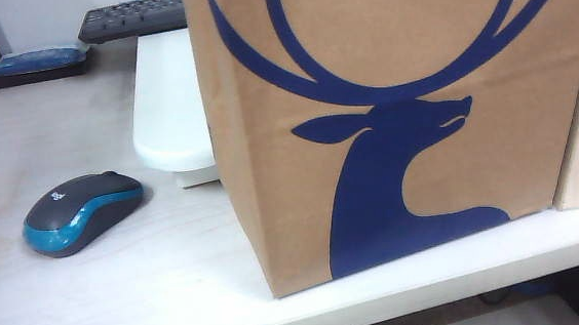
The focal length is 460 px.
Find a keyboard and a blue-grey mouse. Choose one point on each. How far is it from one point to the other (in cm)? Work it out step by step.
Keyboard: pixel (154, 14), depth ≈ 62.0 cm
Blue-grey mouse: pixel (88, 204), depth ≈ 35.1 cm
Gap in the image plane ≈ 23.8 cm
Depth gap = 62.0 − 35.1 = 26.9 cm
Straight-line distance = √(gap in the image plane² + depth gap²) = √(23.8² + 26.9²) = 35.9 cm
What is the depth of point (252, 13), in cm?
19.9
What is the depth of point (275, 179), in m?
0.240
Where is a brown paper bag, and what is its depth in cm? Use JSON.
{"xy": [389, 73], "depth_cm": 23.3}
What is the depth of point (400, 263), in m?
0.312
